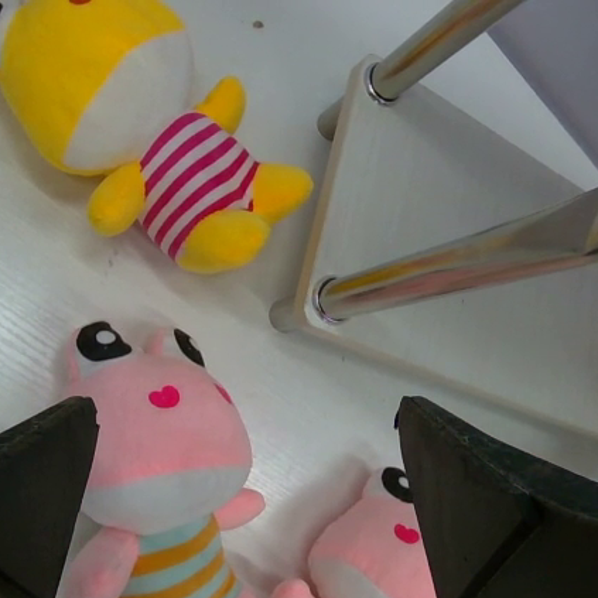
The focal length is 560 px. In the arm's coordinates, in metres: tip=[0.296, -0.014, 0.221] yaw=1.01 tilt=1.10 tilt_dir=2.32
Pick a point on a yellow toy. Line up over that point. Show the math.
Yellow toy: pixel (132, 99)
Spot straight below the gripper: (135, 416)
Gap right in the image ≈ -0.006 m
Gap up in the image ≈ 0.164 m
Image right, in the arm's axes = (cos(yaw), sin(yaw)) = (cos(1.01), sin(1.01)) = (0.532, 0.847)
Image up, in the arm's axes = (-sin(yaw), cos(yaw)) = (-0.847, 0.532)
Move = gap right * image right + gap up * image up = -0.006 * (0.532, 0.847) + 0.164 * (-0.847, 0.532) = (-0.142, 0.082) m
Goal = tip + move = (0.296, -0.014) + (-0.142, 0.082) = (0.154, 0.068) m
Length of the move = sqrt((-0.142)^2 + 0.082^2) = 0.164 m
Lined up to begin with (within 0.02 m)? 0.164 >= 0.02, so no
